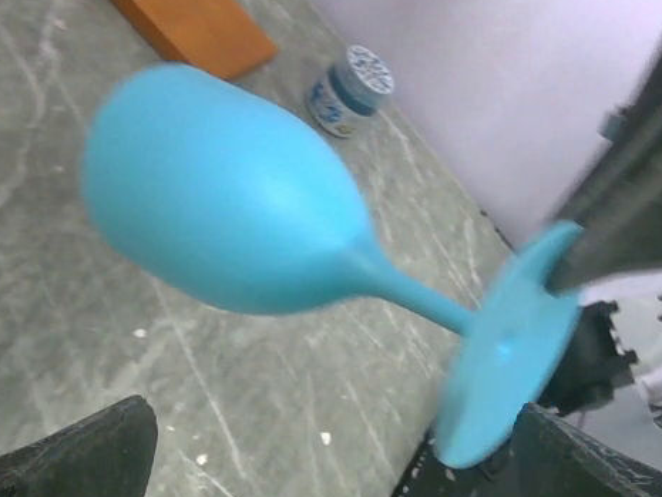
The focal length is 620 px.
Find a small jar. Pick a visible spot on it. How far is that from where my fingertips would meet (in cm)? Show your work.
Where the fingertips would meet: at (330, 409), depth: about 14.9 cm
Small jar: at (355, 84), depth: about 60.1 cm
Ahead = object depth - fingertip depth = 60.1 - 14.9 = 45.2 cm
Right of the fingertips: about 0.5 cm
Down from the fingertips: about -26.4 cm
Total distance = sqrt(ahead^2 + right^2 + down^2) = sqrt(45.2^2 + 0.5^2 + (-26.4)^2) = 52.3 cm
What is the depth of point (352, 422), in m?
0.50
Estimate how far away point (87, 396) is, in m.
0.38
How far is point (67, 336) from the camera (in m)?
0.38
